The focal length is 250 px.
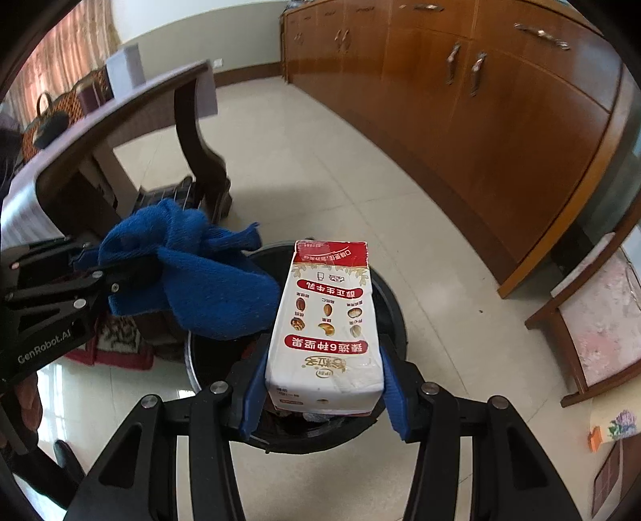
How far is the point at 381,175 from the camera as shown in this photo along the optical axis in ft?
2.640

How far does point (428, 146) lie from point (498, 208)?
1.002ft

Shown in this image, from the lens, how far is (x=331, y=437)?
182mm

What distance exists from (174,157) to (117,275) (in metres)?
1.139

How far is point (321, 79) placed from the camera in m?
1.125

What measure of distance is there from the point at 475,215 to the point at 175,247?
2.265 ft

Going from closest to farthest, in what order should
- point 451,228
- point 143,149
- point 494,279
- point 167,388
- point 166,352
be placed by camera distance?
point 166,352 < point 167,388 < point 494,279 < point 451,228 < point 143,149

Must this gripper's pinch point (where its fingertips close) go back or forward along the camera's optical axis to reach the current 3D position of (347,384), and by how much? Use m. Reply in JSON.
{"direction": "back", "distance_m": 0.041}

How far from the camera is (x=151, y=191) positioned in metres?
0.585

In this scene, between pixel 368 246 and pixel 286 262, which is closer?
pixel 286 262

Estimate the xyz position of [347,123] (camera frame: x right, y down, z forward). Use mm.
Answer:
(125, -782, 1085)

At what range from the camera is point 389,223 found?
0.669 metres

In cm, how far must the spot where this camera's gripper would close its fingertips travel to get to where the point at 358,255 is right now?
6.0

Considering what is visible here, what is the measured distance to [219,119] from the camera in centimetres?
118.9

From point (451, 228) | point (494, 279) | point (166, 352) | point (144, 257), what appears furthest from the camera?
point (451, 228)

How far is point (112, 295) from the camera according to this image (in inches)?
4.08

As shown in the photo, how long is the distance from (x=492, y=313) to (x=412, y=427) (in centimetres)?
60.7

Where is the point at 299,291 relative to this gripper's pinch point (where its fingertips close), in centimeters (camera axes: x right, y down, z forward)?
(-1.4, -2.8, 0.0)

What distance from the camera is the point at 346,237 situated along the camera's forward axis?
63.4cm

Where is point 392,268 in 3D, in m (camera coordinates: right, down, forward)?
(0.169, -0.019, 0.582)

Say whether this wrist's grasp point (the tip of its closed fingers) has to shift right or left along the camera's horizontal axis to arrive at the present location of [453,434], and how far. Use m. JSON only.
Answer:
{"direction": "right", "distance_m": 0.036}

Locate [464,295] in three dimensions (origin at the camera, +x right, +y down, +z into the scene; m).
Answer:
(0.352, 0.049, 0.540)

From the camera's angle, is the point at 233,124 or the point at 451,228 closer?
the point at 451,228

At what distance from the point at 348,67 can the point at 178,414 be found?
128.0cm

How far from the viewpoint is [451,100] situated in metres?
0.465

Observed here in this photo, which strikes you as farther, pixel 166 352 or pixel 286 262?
pixel 166 352

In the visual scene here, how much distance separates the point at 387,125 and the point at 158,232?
935mm
